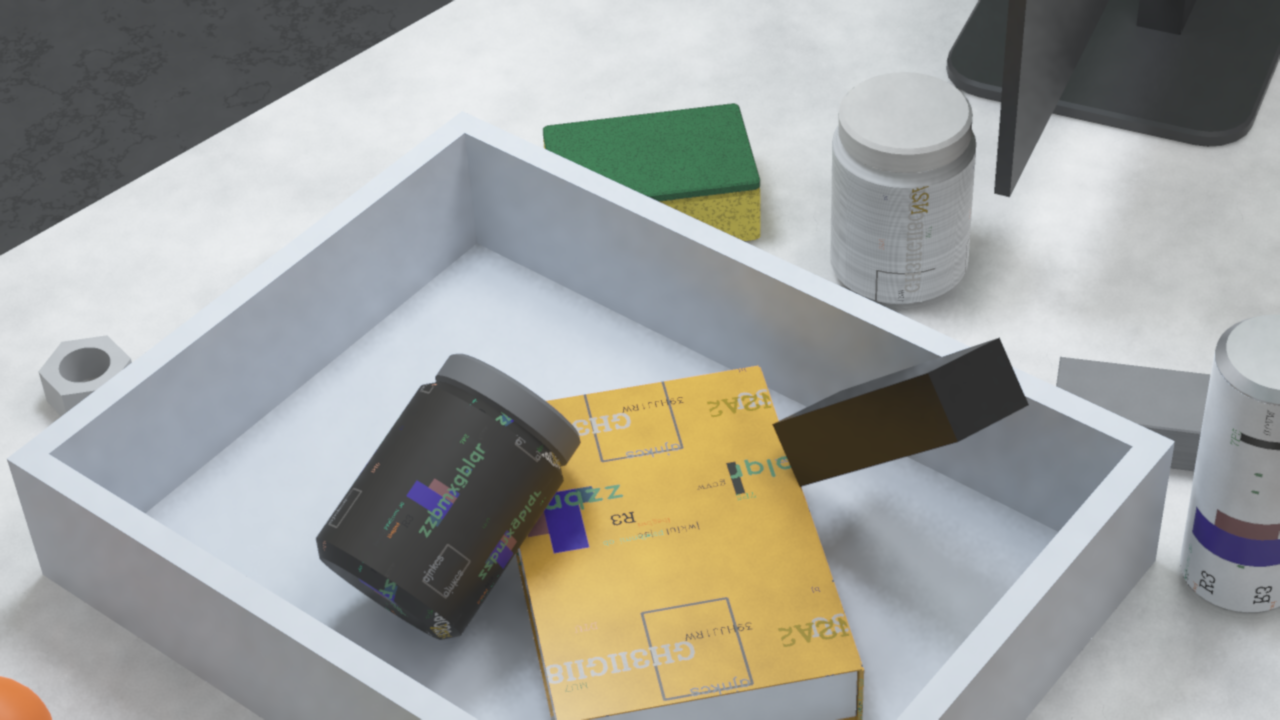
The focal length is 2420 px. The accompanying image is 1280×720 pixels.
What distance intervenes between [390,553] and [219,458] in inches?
6.88

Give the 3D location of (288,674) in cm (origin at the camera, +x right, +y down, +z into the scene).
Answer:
(-14.3, 12.8, 98.5)

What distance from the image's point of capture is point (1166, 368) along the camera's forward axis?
1.163m

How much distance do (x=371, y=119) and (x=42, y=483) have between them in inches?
14.46

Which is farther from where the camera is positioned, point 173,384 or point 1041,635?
point 173,384

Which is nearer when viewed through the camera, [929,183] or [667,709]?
[667,709]

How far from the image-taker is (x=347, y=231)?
115.2 centimetres

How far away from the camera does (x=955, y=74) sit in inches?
52.20

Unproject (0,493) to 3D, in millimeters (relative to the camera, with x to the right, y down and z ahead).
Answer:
(-300, 63, 1133)

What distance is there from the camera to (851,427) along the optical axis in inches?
40.13

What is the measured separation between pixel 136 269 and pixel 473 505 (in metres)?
0.325

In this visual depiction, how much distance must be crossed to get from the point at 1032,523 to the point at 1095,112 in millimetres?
301

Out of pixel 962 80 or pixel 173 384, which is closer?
pixel 173 384

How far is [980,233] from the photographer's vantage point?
1241 mm

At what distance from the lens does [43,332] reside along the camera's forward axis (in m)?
1.214

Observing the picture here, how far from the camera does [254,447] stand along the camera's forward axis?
1144mm

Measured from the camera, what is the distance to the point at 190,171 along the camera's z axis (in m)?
1.304

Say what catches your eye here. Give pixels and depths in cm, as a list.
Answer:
- book (685,565): 103.4 cm
- block (902,413): 98.9 cm
